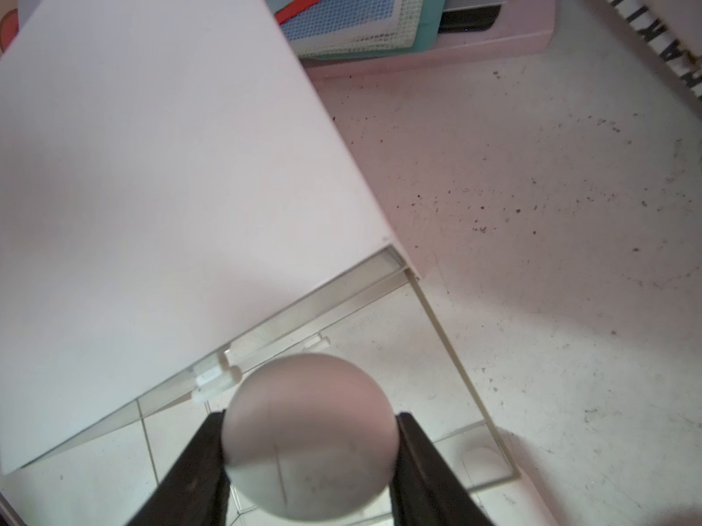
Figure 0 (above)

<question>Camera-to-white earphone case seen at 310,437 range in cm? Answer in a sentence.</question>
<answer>Its depth is about 7.5 cm.</answer>
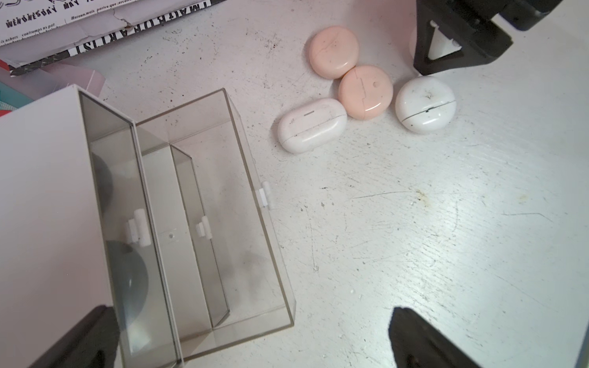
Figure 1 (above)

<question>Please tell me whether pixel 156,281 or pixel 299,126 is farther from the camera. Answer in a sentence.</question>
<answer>I'd go with pixel 299,126.</answer>
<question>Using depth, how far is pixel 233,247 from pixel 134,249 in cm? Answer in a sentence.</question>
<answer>I'd say 12.5 cm.</answer>
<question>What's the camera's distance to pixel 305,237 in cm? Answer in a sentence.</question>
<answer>That's 25.4 cm.</answer>
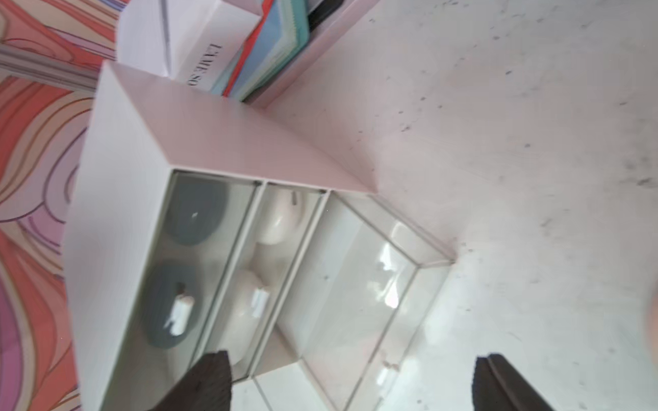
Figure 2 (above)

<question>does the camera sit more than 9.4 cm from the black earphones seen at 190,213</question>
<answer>Yep.</answer>
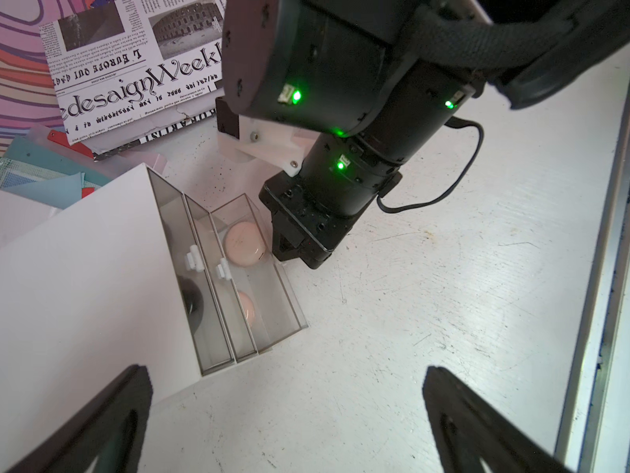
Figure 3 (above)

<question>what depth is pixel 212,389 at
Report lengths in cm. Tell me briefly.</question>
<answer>28.4 cm from the camera.</answer>
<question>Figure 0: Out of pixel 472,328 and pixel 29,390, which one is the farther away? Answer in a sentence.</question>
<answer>It's pixel 472,328.</answer>
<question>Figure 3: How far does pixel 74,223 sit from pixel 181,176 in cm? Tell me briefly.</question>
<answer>Best guess: 18.4 cm.</answer>
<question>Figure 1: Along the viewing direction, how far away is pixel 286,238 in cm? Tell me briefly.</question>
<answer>About 25.5 cm.</answer>
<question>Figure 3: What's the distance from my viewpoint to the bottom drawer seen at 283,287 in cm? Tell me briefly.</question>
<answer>About 30.3 cm from the camera.</answer>
